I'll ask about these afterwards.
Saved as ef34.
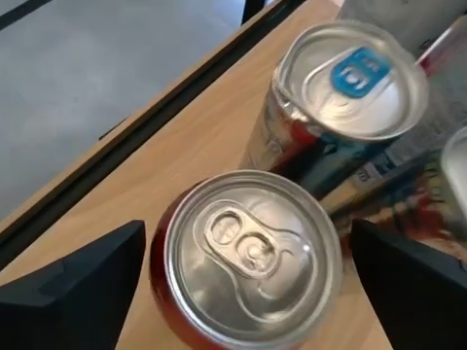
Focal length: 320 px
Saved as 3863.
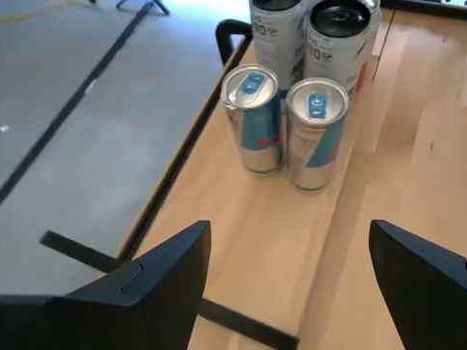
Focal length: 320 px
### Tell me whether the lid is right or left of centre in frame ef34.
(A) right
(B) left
A

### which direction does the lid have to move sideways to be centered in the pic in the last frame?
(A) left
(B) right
A

